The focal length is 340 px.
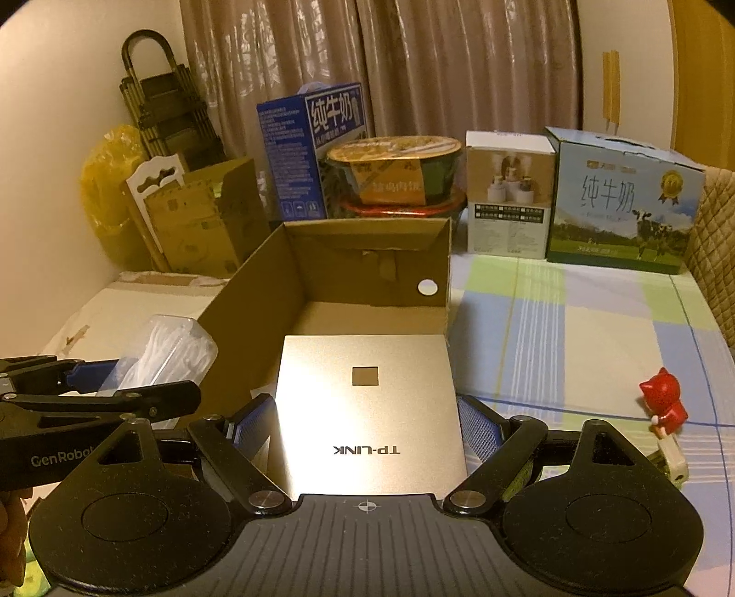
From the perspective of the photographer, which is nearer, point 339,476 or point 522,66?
point 339,476

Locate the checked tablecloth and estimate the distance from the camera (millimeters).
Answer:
(573, 331), 381 millimeters

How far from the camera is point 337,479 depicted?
0.118 metres

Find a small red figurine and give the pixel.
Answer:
(664, 404)

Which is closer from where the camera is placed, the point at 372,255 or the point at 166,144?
the point at 372,255

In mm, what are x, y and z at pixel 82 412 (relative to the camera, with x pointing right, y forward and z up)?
(-107, 94, -36)

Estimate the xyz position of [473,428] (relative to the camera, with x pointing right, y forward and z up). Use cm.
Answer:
(3.9, 11.5, -4.0)

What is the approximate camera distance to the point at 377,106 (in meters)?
1.231

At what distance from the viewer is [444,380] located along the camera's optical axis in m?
0.147

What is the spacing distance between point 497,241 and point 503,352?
0.706ft

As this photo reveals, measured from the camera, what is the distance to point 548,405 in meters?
0.313

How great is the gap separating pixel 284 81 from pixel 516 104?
105.2 centimetres

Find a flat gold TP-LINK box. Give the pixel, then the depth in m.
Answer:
[367, 413], 0.136 m

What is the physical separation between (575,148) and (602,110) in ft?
2.395

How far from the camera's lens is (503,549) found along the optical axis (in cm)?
4.3

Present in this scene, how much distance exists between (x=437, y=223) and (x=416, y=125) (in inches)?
45.50

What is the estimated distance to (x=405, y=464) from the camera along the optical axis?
0.400ft

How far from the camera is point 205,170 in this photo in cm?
120.8

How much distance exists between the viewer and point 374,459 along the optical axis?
0.404 ft

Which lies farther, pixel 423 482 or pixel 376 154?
pixel 376 154
